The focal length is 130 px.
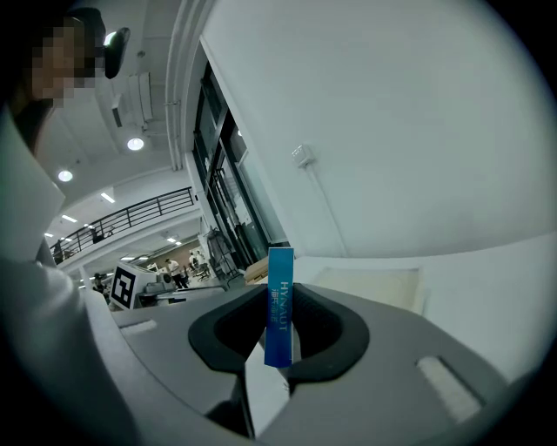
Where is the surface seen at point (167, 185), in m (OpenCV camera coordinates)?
(-4.759, -1.499, 4.590)

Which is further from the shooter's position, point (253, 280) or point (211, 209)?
point (211, 209)

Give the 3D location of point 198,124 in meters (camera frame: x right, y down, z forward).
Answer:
(-2.528, -3.111, 3.269)

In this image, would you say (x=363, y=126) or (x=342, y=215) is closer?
(x=363, y=126)

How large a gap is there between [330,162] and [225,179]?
2377mm

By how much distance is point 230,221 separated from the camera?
9.516 feet

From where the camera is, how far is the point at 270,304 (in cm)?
9.3

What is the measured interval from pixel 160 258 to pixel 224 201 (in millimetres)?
4385

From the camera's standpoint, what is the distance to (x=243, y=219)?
2.391 metres

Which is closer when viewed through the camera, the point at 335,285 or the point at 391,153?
the point at 335,285

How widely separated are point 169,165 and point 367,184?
7.266m

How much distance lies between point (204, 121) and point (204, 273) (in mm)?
4838

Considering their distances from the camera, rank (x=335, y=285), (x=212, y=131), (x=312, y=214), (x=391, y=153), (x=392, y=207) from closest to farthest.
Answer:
(x=335, y=285) → (x=391, y=153) → (x=392, y=207) → (x=312, y=214) → (x=212, y=131)

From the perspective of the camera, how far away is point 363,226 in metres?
0.487

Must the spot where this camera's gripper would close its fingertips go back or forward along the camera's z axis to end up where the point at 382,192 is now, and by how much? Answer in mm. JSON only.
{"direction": "forward", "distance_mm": 284}

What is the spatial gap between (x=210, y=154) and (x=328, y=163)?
2.855 metres

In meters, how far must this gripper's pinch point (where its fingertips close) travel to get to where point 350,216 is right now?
0.531

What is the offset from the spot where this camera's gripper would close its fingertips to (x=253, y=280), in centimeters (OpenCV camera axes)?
(-14.9, 34.6, 70.4)

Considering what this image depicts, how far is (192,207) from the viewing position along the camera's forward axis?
15.556ft

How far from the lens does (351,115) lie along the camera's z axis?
0.367 metres

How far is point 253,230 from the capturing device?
2.197 m

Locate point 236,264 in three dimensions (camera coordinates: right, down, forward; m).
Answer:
(-1.253, 1.341, 3.784)

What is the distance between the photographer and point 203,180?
165.10 inches

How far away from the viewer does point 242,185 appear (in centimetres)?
192.2

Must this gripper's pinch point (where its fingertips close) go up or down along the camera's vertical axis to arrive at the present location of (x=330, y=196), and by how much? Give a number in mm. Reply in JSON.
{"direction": "up", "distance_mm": 164}

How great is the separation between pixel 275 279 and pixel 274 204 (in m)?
0.792

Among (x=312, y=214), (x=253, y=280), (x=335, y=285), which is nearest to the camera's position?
(x=335, y=285)
